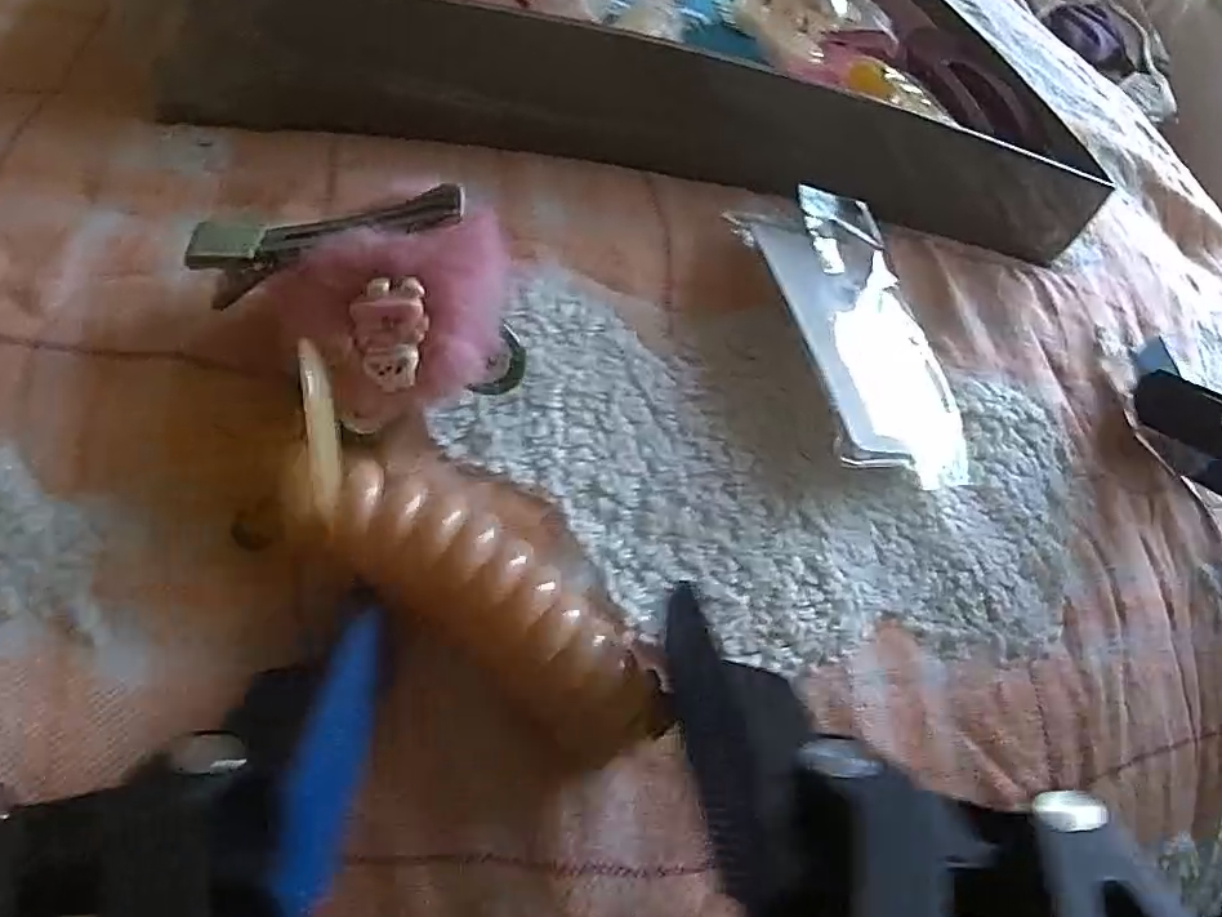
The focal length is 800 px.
How broad is the pink fluffy clip? Report lengths in centimeters. 3.2
